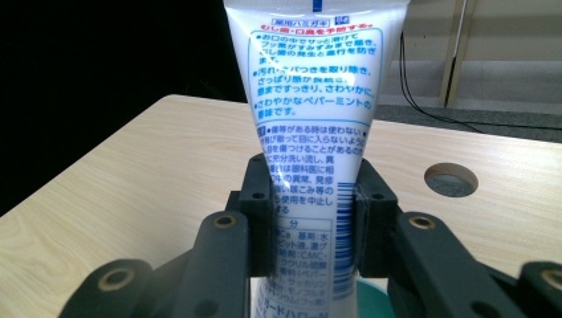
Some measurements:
Input: Which of the two, the spot at <106, 225> or the spot at <109, 115>, is further from the camera?
Output: spot at <109, 115>
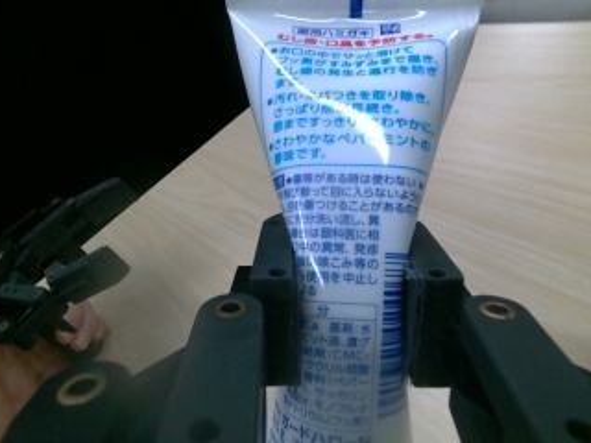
Input: Which of the two, the spot at <349, 191> or the spot at <82, 274>, is further from the camera?
Output: spot at <82, 274>
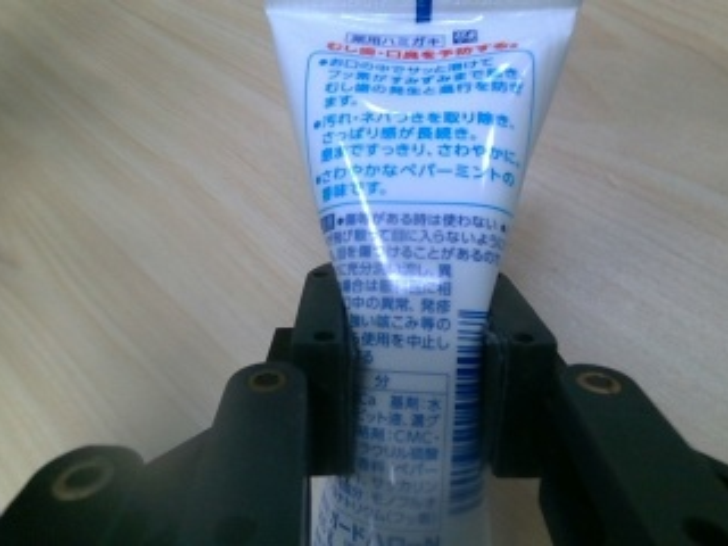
Input: Which of the two, the spot at <21, 73> or the spot at <335, 160>, is further from the camera?
Output: spot at <21, 73>
